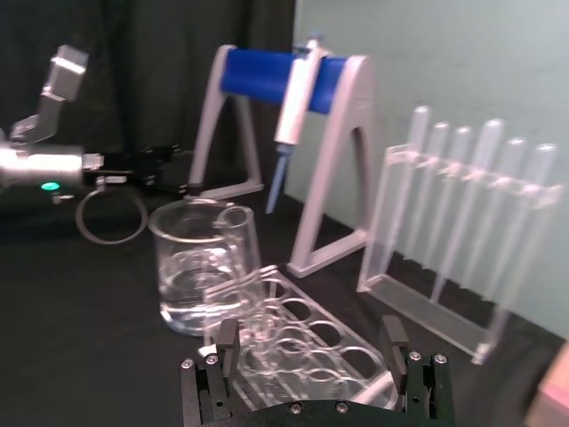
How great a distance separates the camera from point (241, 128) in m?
0.677

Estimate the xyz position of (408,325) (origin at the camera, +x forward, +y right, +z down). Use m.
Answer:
(0.400, 0.143, 0.127)

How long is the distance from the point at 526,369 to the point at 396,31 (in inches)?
27.91

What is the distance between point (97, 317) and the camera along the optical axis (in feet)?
1.239

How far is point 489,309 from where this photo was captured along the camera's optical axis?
1.420 feet

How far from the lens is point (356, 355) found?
35.5cm

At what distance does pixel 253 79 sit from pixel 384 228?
0.303 m

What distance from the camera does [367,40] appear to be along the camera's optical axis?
838 mm

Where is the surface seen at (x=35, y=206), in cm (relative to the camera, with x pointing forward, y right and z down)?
(59.3, -42.5, -1.3)

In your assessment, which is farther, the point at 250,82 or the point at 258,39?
the point at 258,39

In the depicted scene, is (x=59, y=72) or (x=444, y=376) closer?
(x=444, y=376)

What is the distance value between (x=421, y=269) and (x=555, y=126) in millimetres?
358

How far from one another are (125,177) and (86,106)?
468mm

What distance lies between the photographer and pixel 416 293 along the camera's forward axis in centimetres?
45.1

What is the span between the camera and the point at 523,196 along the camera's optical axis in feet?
0.982

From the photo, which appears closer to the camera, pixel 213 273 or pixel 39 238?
pixel 213 273

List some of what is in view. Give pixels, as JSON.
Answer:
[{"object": "rack", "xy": [307, 342]}]

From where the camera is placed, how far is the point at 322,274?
486 millimetres
